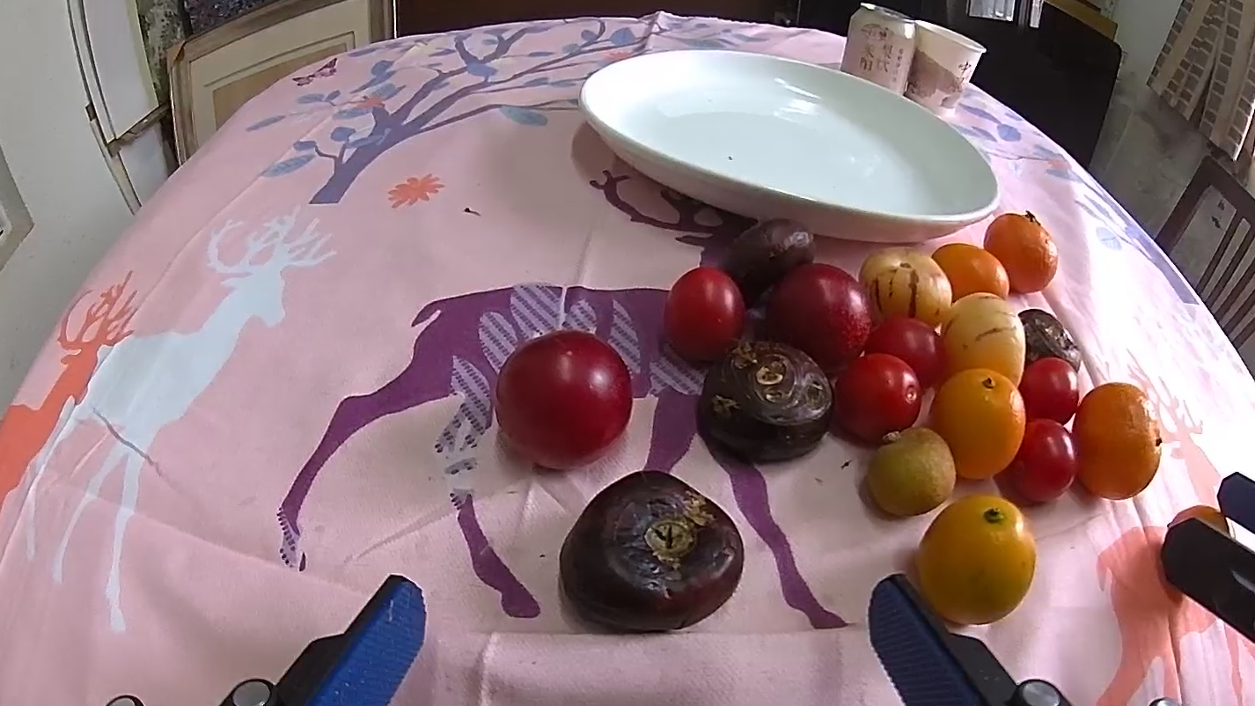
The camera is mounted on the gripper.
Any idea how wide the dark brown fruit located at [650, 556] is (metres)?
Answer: 0.042 m
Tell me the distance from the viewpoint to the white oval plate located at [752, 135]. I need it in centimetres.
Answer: 30.2 cm
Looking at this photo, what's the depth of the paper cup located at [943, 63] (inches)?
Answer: 14.0 in
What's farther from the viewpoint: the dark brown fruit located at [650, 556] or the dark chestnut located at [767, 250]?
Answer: the dark chestnut
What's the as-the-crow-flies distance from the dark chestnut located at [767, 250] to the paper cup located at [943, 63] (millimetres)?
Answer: 396 mm
